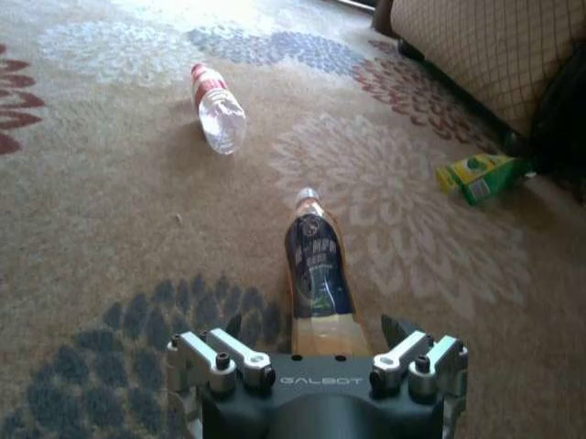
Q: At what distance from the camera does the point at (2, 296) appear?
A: 9.7 inches
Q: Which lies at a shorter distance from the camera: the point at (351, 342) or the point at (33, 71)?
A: the point at (351, 342)
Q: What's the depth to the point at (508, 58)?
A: 28.0 inches
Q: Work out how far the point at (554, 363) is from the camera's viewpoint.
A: 12.8 inches
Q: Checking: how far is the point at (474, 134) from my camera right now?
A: 30.4 inches
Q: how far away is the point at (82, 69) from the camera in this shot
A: 21.6 inches
